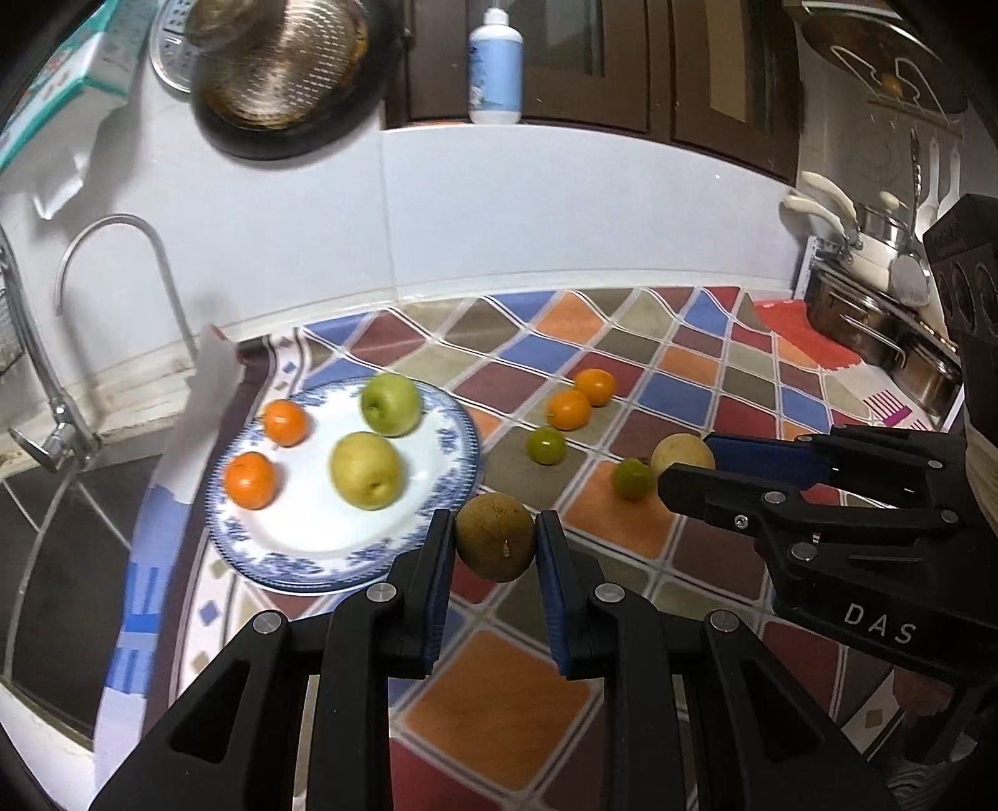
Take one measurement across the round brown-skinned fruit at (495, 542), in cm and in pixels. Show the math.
Physical span ≈ 2.9 cm
Endpoints: (493, 492), (498, 582)
Apparent span = √((498 - 493)² + (582 - 492)²) = 90 px
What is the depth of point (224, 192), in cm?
28.0
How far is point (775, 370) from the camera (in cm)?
38.8
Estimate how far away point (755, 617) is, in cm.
16.8
